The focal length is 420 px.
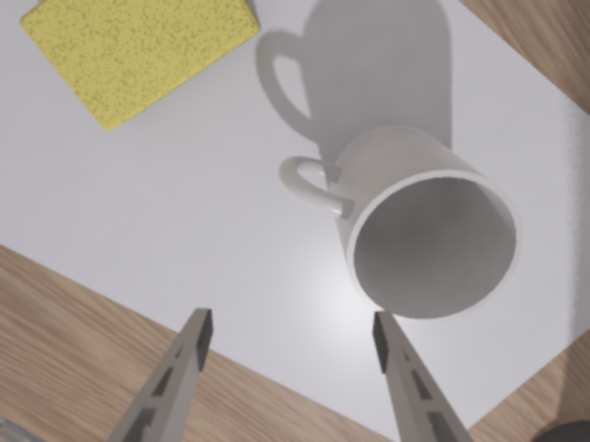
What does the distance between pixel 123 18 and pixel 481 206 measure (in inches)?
8.01

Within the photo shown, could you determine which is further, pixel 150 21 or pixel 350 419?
pixel 350 419

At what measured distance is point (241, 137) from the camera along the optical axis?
25.8 cm

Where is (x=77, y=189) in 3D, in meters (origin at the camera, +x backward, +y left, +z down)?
(-0.271, 0.141, -0.021)

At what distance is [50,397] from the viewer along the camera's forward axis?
0.347m

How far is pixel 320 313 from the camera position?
1.032 feet

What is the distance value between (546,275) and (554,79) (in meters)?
0.138

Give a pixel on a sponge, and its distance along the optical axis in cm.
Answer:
(135, 47), 20.7 cm

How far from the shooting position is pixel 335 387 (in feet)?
1.134

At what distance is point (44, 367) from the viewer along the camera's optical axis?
0.333m

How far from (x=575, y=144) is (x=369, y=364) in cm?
21.4

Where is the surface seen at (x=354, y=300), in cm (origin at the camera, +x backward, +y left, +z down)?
(-31.0, -4.4, 5.9)

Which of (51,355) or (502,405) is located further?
(502,405)

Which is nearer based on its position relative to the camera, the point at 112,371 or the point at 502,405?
the point at 112,371

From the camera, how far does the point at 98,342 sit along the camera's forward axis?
12.74 inches

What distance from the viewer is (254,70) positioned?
0.242m

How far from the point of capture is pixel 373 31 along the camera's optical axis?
234 millimetres

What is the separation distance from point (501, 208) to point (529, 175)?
9.9 centimetres
